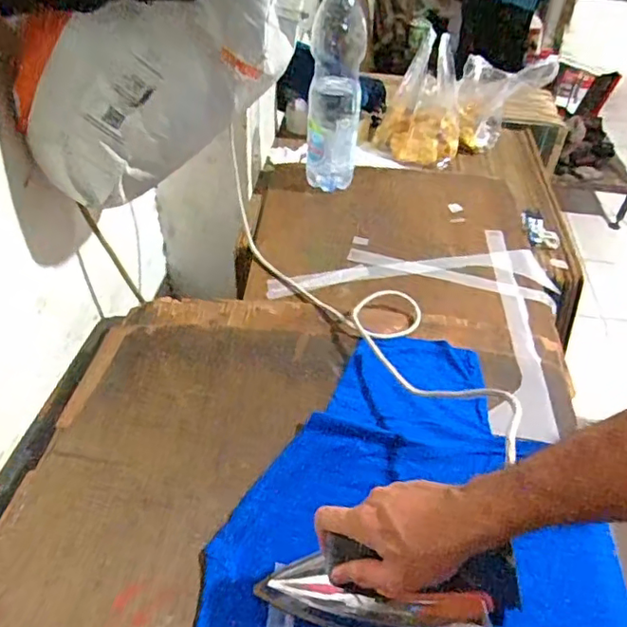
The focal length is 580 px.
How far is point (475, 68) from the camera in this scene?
126.7 cm

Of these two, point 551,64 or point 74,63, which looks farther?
point 551,64

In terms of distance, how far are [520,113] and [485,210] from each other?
465 mm

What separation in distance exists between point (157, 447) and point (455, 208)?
681 mm

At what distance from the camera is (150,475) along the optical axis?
624 mm

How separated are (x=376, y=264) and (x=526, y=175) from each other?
0.446 meters

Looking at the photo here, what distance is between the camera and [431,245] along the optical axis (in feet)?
3.189

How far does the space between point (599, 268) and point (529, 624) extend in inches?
88.32

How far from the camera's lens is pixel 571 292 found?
3.125 ft

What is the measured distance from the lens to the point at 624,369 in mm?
2124

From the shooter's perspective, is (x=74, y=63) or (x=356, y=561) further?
(x=74, y=63)

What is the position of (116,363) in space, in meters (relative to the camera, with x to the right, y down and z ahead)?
(-0.253, 0.066, 0.750)

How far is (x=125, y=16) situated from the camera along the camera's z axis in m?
0.549

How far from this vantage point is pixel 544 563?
0.518 metres

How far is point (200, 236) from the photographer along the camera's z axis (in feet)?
3.694

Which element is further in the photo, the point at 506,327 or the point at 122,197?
the point at 506,327

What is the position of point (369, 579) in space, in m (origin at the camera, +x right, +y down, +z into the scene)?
(0.045, 0.211, 0.448)

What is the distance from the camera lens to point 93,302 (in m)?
0.867

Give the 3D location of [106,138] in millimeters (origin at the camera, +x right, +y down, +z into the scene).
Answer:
(-212, -178, 617)

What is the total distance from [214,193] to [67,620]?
28.89 inches

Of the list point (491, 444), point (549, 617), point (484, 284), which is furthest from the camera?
point (484, 284)

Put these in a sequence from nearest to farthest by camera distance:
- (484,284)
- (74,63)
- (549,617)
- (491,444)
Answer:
(549,617) < (74,63) < (491,444) < (484,284)

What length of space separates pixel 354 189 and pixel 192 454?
0.617m
